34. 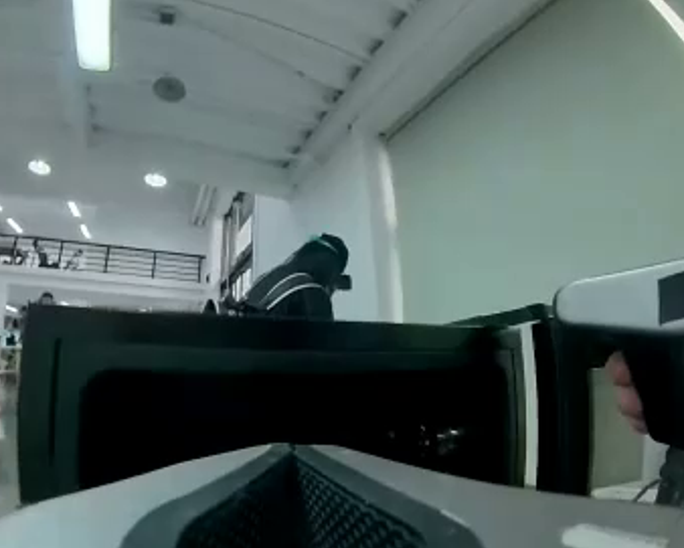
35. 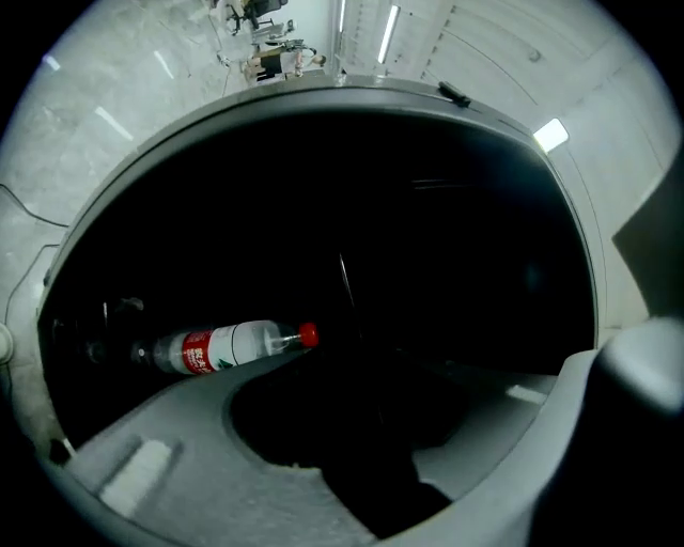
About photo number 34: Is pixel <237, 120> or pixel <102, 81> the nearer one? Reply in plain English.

Of pixel <237, 120> and pixel <102, 81>, the camera is closer to pixel <102, 81>.

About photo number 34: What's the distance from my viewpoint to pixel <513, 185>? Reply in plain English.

Looking through the camera, pixel <513, 185> is about 1.4 m away.

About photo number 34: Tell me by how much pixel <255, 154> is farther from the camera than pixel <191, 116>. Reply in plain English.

How much farther pixel <255, 154> is than pixel <191, 116> from the camera: 0.6 m.

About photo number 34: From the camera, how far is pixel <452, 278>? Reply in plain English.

Seen from the camera, pixel <452, 278> lies at a depth of 1.6 m.

